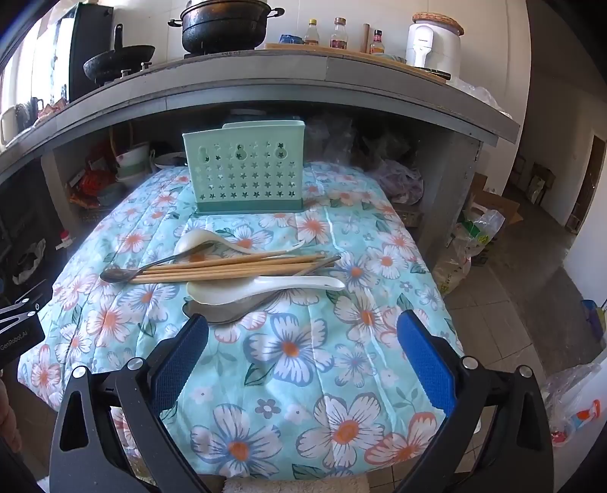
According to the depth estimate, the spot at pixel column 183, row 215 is 35.4 cm from the camera.
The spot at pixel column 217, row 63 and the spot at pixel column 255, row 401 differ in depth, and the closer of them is the spot at pixel column 255, row 401.
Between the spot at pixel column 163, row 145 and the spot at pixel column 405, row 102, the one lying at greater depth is the spot at pixel column 163, row 145.
